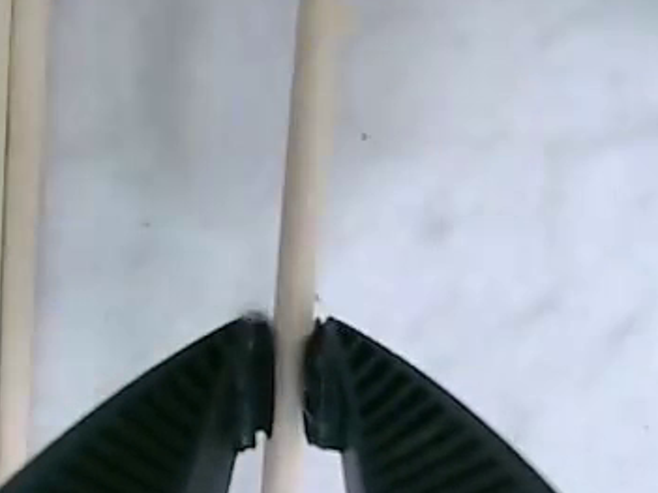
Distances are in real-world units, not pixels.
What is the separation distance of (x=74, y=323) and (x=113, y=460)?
6.3cm

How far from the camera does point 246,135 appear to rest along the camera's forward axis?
5.92 inches

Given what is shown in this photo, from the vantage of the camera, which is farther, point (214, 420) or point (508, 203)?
point (508, 203)

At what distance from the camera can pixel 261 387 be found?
13.0 centimetres

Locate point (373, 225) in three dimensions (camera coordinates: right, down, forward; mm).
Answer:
(8, -4, 158)

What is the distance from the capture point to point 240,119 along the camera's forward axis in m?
0.149

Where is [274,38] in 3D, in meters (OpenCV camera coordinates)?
(-0.009, -0.036, 0.145)

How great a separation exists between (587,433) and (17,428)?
0.373 ft

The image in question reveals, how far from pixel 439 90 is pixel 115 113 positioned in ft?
0.189

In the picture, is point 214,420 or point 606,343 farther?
point 606,343

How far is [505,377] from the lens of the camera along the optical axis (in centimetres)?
17.2

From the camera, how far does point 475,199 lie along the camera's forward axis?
0.522 ft

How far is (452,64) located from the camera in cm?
15.1

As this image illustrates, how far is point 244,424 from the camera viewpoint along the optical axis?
0.124 metres

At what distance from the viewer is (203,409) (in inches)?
4.34

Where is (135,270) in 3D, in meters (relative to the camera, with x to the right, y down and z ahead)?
(-0.036, 0.004, 0.156)

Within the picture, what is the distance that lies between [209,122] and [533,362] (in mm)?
80

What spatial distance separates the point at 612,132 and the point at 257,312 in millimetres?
75

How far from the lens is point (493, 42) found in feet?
0.493

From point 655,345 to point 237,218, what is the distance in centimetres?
8.9

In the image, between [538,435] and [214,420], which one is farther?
[538,435]
